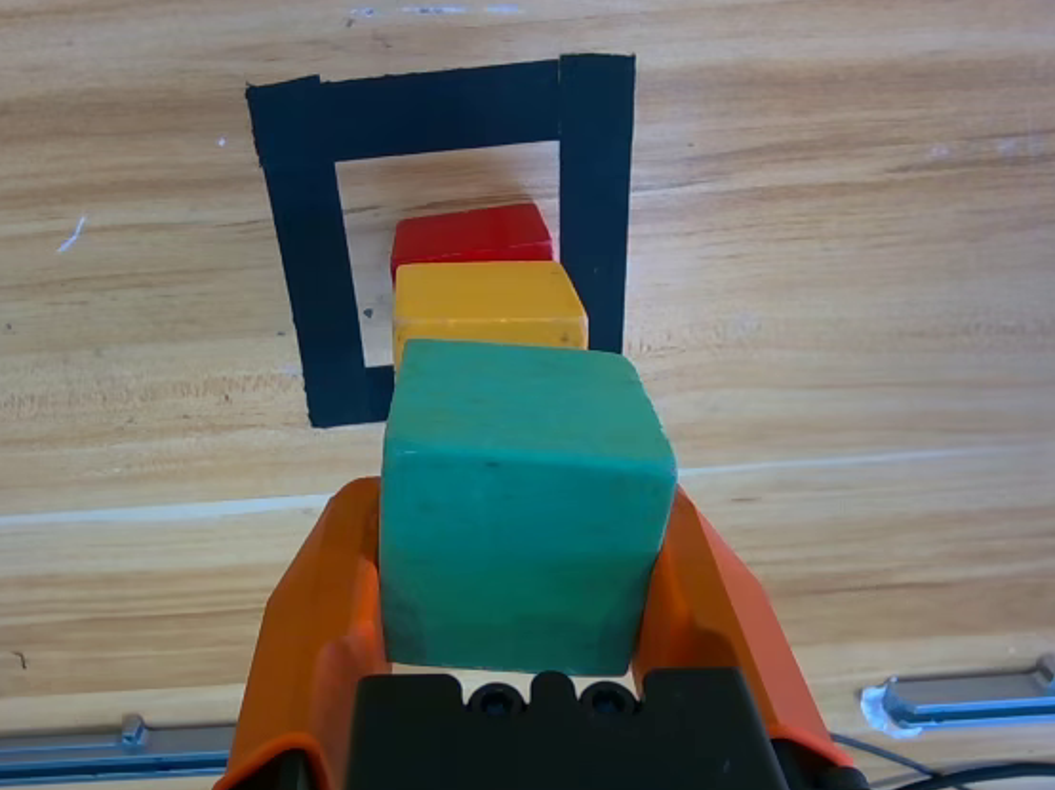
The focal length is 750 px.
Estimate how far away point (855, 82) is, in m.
0.197
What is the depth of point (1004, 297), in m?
0.229
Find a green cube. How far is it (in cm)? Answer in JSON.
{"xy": [522, 501], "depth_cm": 10.3}
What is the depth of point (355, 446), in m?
0.253
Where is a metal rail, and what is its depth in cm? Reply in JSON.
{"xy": [972, 703], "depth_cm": 30.7}
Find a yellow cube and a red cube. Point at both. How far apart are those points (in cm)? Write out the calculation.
Yellow cube: at (486, 311), depth ≈ 14.8 cm
Red cube: at (471, 237), depth ≈ 19.1 cm
Gap in the image plane ≈ 2.8 cm
Depth gap = 19.1 - 14.8 = 4.3 cm
Distance = √(gap in the image plane² + depth gap²) = √(2.8² + 4.3²) = 5.1 cm
